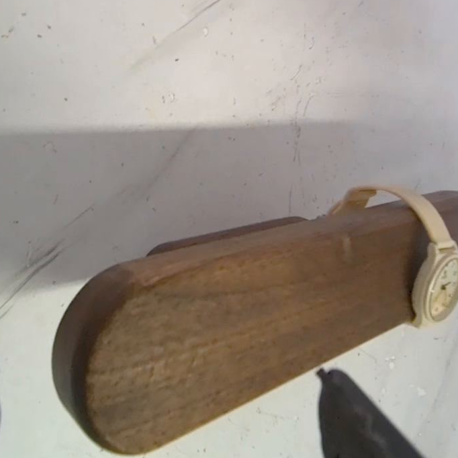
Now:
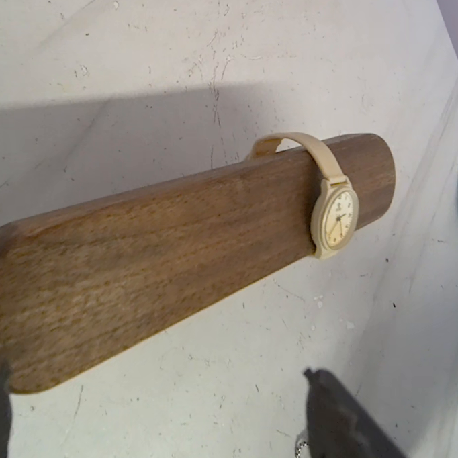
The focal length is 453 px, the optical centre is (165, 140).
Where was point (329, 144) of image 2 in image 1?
[434, 203]
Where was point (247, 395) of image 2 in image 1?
out of view
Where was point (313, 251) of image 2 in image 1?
[411, 319]
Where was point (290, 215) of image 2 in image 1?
[392, 279]
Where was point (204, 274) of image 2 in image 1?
[306, 337]
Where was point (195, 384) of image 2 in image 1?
[261, 440]
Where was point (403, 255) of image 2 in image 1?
out of view
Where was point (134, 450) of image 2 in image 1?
out of view
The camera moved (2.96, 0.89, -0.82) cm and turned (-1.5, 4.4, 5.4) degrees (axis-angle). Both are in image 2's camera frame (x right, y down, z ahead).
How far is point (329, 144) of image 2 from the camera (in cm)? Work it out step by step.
In image 1: (434, 203)
Lens distortion: small
Corrected for the turn = (434, 203) rotated by (1.5, -4.4, -5.4) degrees = (392, 166)
Parallax in x = 392 - 329 = 63 px
Pixels from centre = 392 - 165 = 227 px
Depth = (focal length * move right - pixels from centre * move ahead) / parallax = (453 * 2.96 - 227 * (-0.82)) / 63 = (1340.88 - (-186.14)) / 63 = 1527.02 / 63 = 24.2 cm
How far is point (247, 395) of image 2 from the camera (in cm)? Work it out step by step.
In image 1: out of view, so can't triangulate
Estimated depth ~ 27.5 cm
